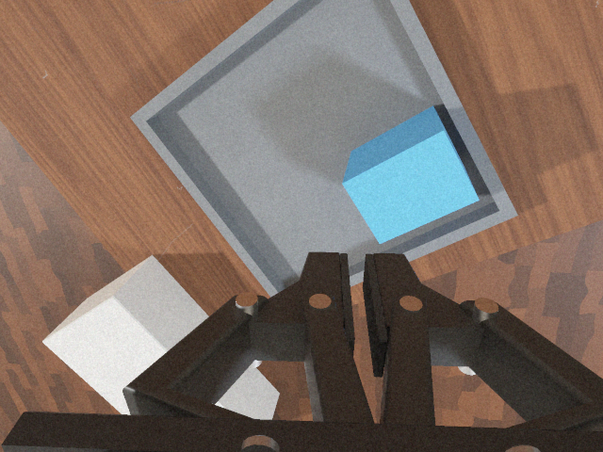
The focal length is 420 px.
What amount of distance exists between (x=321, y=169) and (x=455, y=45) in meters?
0.09

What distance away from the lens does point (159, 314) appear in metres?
0.28

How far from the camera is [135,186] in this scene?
0.27m

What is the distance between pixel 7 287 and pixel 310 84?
30.2 cm

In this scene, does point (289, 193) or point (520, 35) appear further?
point (289, 193)

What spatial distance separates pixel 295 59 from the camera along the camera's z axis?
0.704 ft

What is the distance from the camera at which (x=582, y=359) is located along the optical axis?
27.0cm

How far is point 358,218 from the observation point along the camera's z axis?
0.25 metres

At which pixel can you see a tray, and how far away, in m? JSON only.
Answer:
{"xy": [305, 130], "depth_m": 0.230}

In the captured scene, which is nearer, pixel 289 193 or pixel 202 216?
pixel 289 193

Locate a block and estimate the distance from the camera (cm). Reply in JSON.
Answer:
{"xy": [408, 177], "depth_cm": 18.2}

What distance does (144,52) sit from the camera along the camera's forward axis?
230 millimetres

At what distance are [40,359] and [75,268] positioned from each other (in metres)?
0.12

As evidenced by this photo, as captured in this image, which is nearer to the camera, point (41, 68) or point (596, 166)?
point (596, 166)

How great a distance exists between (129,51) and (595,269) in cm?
29.2

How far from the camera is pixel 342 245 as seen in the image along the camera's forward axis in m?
0.26

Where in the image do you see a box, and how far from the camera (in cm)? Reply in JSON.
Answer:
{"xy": [141, 337], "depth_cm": 26.4}

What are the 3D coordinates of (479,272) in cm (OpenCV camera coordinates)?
(10.9, 2.9, 25.5)

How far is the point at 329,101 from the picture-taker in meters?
0.22

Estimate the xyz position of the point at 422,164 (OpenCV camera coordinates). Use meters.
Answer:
(0.052, -0.026, 0.178)
